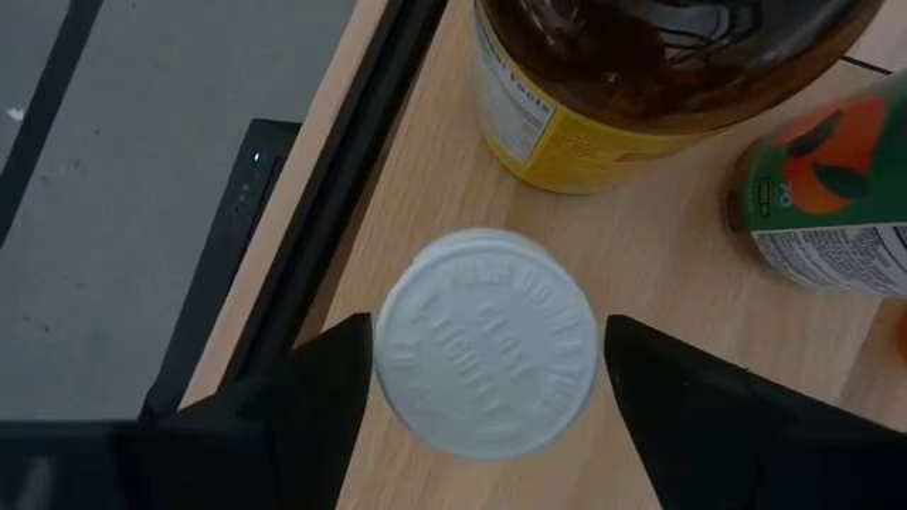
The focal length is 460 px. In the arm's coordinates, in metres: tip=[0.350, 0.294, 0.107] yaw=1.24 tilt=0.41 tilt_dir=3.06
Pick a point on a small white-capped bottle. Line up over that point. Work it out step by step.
Small white-capped bottle: at (485, 340)
Going straight down, the gripper lands at: (499, 339)
Error right in the image ~ -0.002 m
Error up in the image ~ 0.003 m
Image right, in the arm's axes = (cos(yaw), sin(yaw)) = (cos(1.24), sin(1.24)) = (0.325, 0.946)
Image up, in the arm's axes = (-sin(yaw), cos(yaw)) = (-0.946, 0.325)
Move = error right * image right + error up * image up = -0.002 * (0.325, 0.946) + 0.003 * (-0.946, 0.325) = (-0.003, -0.001) m
Goal = tip + move = (0.350, 0.294) + (-0.003, -0.001) = (0.347, 0.293) m
Distance to move = sqrt((-0.003)**2 + (-0.001)**2) = 0.003 m
Lined up to begin with (within 0.02 m)? 0.003 < 0.02, so yes
